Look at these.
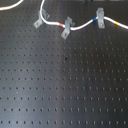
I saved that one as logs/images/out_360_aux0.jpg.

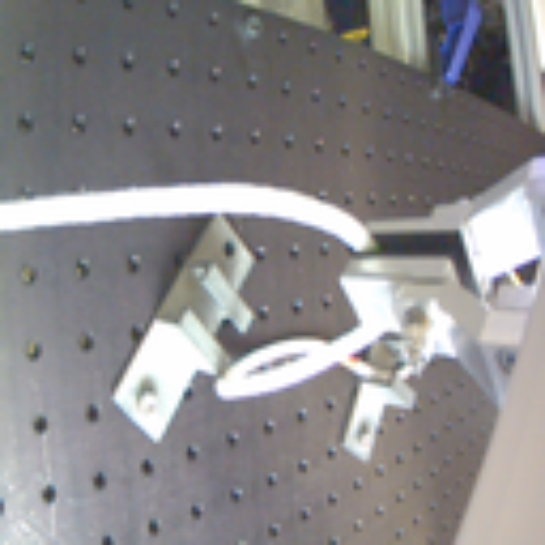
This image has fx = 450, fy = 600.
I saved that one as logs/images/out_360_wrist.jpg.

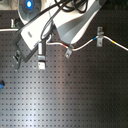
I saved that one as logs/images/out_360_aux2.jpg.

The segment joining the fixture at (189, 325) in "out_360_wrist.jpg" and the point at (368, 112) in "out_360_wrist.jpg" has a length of 19 cm.
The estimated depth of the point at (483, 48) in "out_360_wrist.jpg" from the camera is 141 cm.
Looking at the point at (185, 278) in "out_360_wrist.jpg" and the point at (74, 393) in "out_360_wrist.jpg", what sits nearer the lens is the point at (74, 393) in "out_360_wrist.jpg".
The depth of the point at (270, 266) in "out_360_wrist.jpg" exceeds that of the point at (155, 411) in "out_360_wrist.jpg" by 5 cm.
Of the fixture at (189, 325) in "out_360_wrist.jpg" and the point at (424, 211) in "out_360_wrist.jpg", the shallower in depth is the fixture at (189, 325) in "out_360_wrist.jpg".
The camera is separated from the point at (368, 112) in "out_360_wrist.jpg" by 31 cm.
